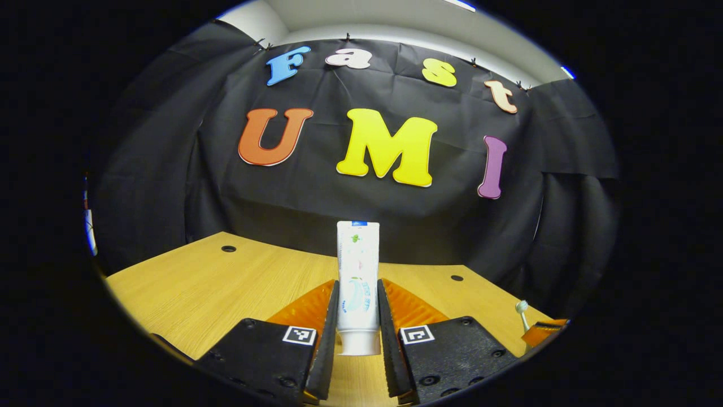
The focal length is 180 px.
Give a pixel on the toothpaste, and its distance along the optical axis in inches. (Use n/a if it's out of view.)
(358, 283), 5 in
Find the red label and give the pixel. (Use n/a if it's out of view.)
n/a
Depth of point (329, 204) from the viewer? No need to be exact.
23 in
